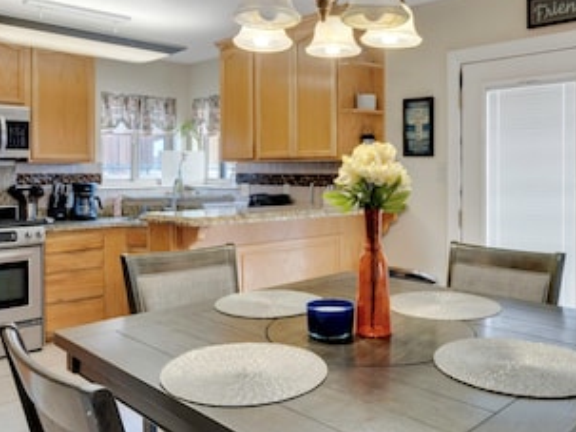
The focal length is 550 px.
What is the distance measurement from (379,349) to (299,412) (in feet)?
1.42

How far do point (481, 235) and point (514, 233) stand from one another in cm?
19

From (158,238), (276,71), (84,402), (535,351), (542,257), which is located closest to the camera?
(84,402)

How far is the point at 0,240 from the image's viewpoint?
151 inches

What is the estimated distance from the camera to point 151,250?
3.47m

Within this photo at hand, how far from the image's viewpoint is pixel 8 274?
3.89 metres

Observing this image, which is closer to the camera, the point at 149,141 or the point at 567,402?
the point at 567,402

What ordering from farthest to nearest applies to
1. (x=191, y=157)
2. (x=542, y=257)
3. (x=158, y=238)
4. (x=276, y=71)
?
(x=191, y=157) > (x=276, y=71) > (x=158, y=238) > (x=542, y=257)

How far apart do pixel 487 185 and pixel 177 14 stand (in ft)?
7.79

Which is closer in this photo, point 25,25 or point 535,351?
point 535,351

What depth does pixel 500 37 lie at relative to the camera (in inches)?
119

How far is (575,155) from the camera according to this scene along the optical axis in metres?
2.81

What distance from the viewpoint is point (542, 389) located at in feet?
3.98

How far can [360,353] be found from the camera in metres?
1.49

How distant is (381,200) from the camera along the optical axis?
1.58 metres

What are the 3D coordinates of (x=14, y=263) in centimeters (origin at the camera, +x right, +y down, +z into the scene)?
(-186, 31, 390)

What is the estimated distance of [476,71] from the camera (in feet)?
10.3

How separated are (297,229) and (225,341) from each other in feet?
6.48

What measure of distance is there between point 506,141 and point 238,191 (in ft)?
9.58

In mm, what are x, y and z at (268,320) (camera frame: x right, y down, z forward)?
(-57, 328, 1803)

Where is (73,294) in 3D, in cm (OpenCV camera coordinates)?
(-159, 56, 424)

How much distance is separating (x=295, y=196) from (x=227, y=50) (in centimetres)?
138

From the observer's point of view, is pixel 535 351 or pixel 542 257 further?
pixel 542 257
